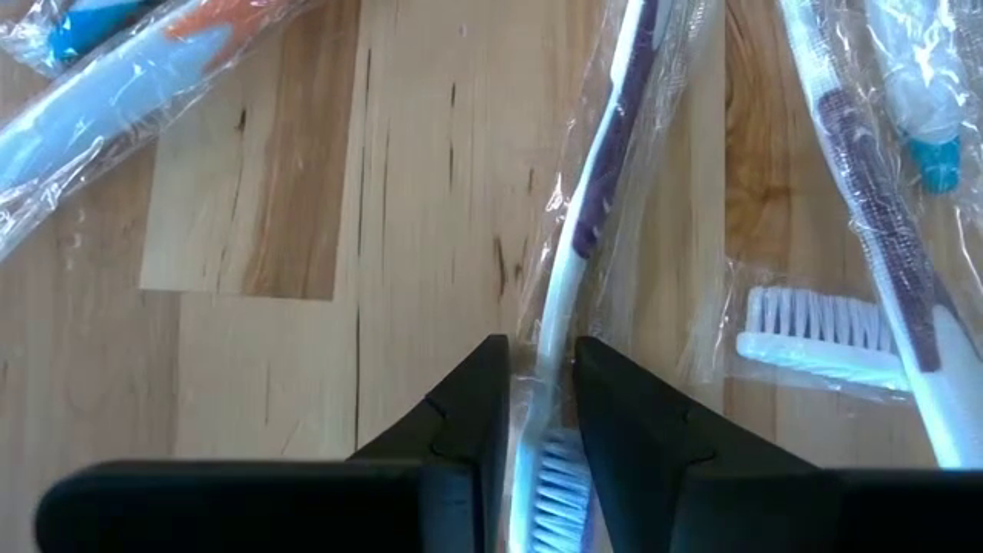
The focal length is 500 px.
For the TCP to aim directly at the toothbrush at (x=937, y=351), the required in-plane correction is 7 cm to the right and 1 cm up.
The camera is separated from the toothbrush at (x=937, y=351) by 9 cm.
